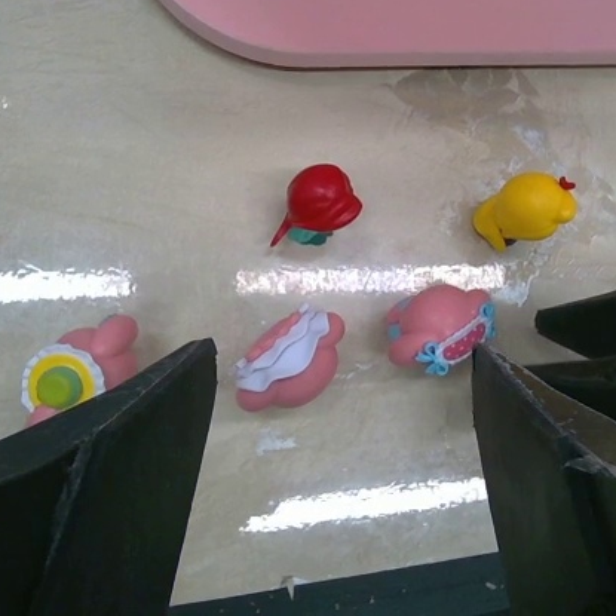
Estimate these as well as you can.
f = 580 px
Tip to tip, the small yellow toy at x=533, y=204 measures about 2.2 in.
The true width of the small yellow toy at x=533, y=204 is 1.4 in.
Width-wise, the pink toy at x=434, y=327 comes in at 2.0 in.
